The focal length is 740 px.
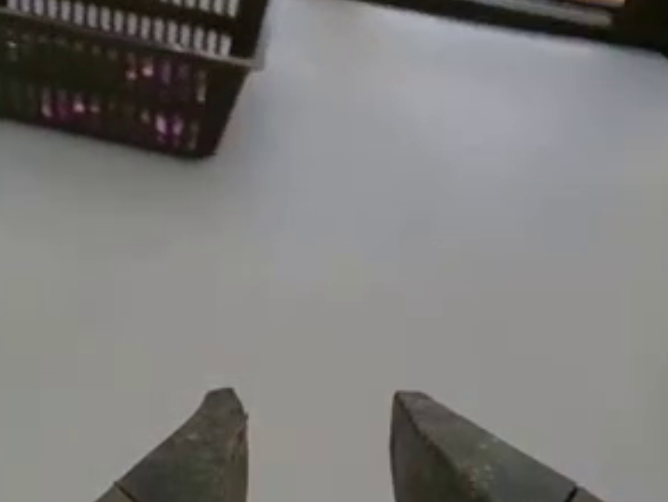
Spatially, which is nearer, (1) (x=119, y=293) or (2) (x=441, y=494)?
(2) (x=441, y=494)

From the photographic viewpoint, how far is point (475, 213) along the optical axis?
335mm

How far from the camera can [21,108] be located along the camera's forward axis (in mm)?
294

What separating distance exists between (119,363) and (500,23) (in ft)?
1.350

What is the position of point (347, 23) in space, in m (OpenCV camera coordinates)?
(0.006, -0.141, 0.474)

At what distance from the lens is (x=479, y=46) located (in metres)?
0.494

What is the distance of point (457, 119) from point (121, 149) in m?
0.184

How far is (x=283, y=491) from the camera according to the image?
196 millimetres

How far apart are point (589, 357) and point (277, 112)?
0.180m

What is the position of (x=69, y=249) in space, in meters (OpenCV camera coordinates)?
(-0.092, -0.001, 0.248)

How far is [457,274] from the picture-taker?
0.296m

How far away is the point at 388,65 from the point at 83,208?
0.228 meters

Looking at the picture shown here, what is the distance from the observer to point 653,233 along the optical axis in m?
0.361

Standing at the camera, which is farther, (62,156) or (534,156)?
(534,156)

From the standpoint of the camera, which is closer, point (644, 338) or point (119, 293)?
point (119, 293)

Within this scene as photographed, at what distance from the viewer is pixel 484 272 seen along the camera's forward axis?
0.991ft

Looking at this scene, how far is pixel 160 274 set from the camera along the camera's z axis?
0.823 feet
